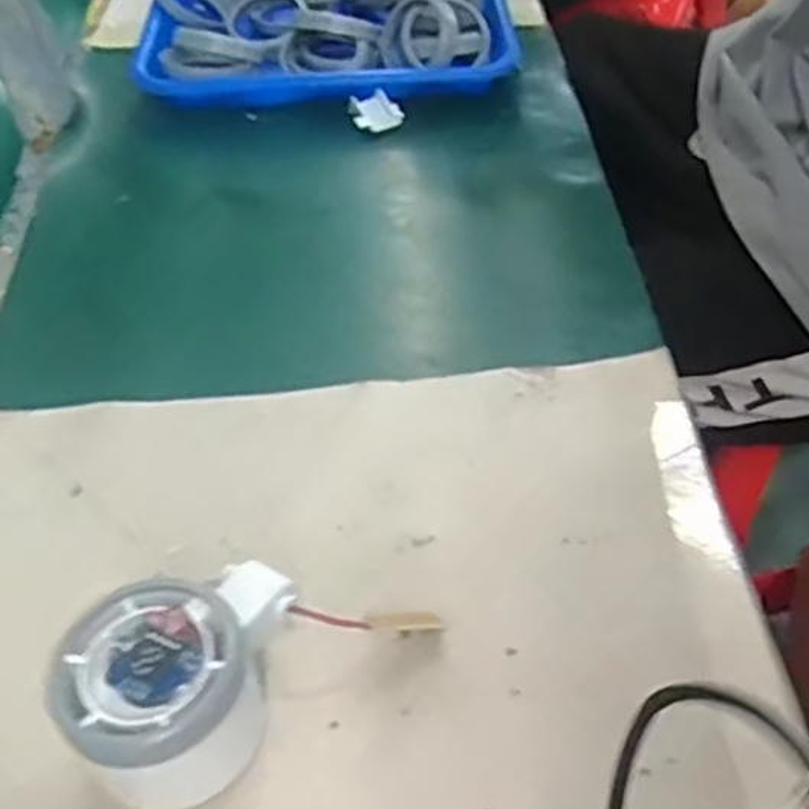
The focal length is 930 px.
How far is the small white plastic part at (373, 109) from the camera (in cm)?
59.4
